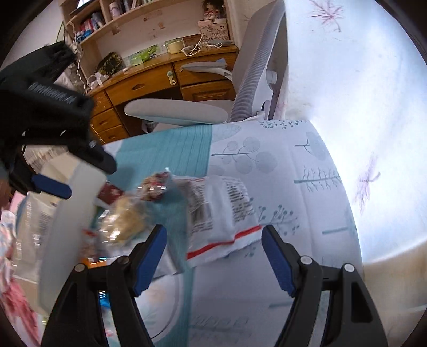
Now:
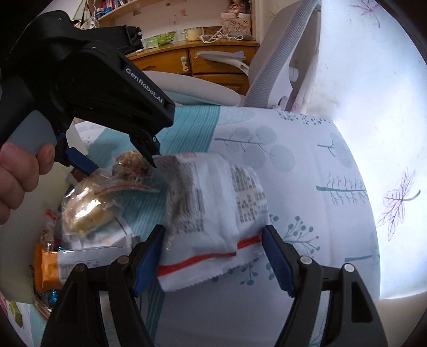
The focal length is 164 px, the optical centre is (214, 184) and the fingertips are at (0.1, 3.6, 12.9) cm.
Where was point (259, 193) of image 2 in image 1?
[247, 202]
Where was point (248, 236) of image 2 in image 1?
[241, 230]
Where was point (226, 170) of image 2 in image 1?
[224, 189]
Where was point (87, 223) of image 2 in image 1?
[126, 234]
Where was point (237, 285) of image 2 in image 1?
[243, 257]
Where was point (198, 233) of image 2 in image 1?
[209, 230]
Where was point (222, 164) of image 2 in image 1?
[221, 185]
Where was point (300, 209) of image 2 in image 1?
[282, 199]
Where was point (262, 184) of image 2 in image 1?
[250, 190]
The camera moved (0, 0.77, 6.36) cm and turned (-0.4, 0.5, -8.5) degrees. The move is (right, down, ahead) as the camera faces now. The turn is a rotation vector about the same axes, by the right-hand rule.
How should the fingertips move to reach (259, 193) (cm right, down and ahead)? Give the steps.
Match in image 1: (247, 202)
Lens distortion: too large to triangulate
Depth: about 11.6 cm
Right of the camera = (x - centre x) * depth / focal length = (259 - 214) * 11.6 / 164 = 3.2 cm
Down from the camera = (y - centre y) * depth / focal length = (193 - 184) * 11.6 / 164 = 0.6 cm
Offset = (right, down, depth) - fingertips = (3.2, 0.6, 11.6) - (0.1, 3.6, 12.9) = (3.1, -3.0, -1.3) cm
Between the fingers? no
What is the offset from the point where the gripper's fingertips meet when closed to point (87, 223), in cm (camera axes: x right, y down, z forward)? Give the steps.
Match in image 1: (126, 234)
Lens distortion: too large to triangulate
Depth: about 12.6 cm
Right of the camera: about -12.9 cm
Down from the camera: about 4.0 cm
Offset = (right, down, depth) - fingertips = (-12.9, 4.0, 12.6) - (0.1, 3.6, 12.9) = (-13.0, 0.4, -0.3) cm
Between the fingers? no
